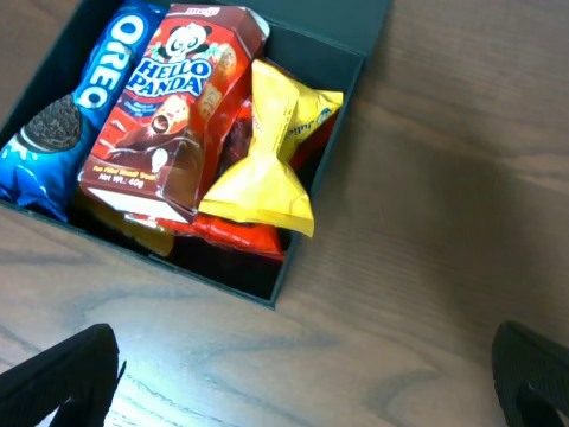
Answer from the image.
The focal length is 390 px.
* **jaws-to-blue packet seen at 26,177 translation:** 15.3 cm to the left, 0.0 cm up and 12.9 cm forward
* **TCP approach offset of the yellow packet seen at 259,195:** 12.4 cm
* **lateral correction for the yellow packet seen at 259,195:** left
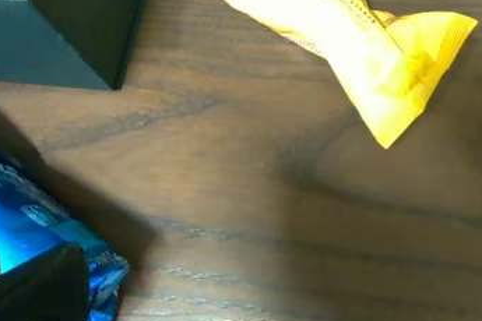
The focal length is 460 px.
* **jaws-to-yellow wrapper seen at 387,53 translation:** 3.4 cm to the right, 1.5 cm up and 10.7 cm forward
